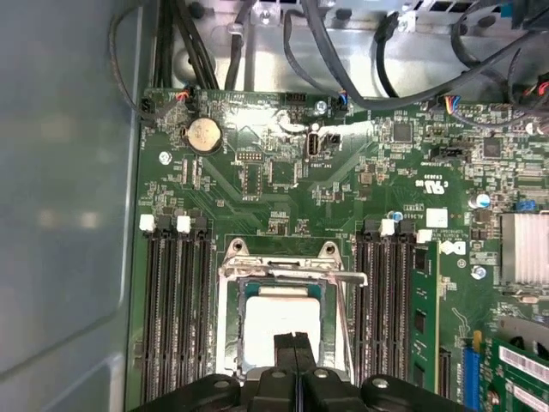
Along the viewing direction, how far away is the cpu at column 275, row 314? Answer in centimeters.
It's about 19.5 cm away.
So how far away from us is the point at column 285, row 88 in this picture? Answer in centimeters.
Somewhere near 22.5 cm.
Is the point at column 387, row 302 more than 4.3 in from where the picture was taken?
yes
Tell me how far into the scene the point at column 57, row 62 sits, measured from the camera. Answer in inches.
Its depth is about 5.0 in.
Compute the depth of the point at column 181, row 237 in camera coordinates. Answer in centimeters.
Looks like 19.8 cm.
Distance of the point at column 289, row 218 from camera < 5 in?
no
